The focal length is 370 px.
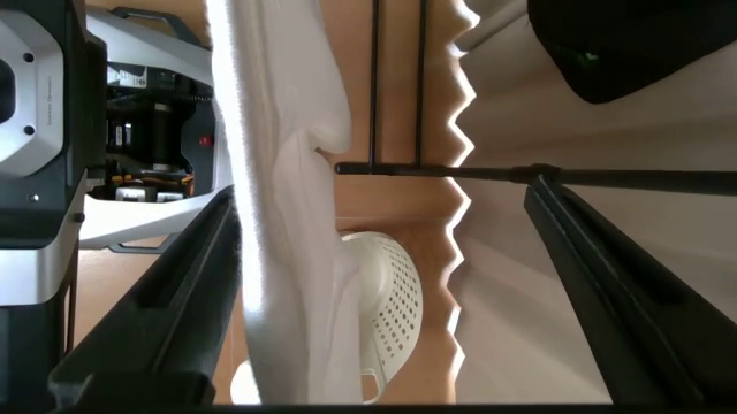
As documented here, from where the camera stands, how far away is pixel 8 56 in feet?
1.01

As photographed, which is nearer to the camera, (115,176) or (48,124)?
(48,124)

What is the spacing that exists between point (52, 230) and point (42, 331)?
90mm

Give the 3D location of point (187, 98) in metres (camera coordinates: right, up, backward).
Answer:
(-0.421, 0.256, -0.851)

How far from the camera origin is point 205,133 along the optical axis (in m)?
0.93

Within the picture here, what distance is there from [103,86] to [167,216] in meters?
0.56

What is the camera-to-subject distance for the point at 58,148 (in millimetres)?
332

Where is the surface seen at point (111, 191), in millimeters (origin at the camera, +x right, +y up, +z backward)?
(-634, 42, -901)

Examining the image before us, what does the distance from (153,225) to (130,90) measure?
0.33 metres

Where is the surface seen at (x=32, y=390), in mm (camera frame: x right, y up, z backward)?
(-302, -163, -327)

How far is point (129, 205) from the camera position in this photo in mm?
890

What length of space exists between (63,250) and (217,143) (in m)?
0.65

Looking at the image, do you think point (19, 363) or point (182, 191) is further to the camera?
point (182, 191)

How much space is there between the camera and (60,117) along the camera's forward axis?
1.082 feet

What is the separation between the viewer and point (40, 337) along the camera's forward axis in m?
0.32

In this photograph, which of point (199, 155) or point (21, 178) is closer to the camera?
point (21, 178)

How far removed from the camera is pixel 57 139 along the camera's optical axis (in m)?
0.33

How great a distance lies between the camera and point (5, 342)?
12.51 inches

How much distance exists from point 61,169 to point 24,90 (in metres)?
0.07

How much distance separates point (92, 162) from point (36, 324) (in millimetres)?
168

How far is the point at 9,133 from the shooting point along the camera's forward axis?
0.32 meters
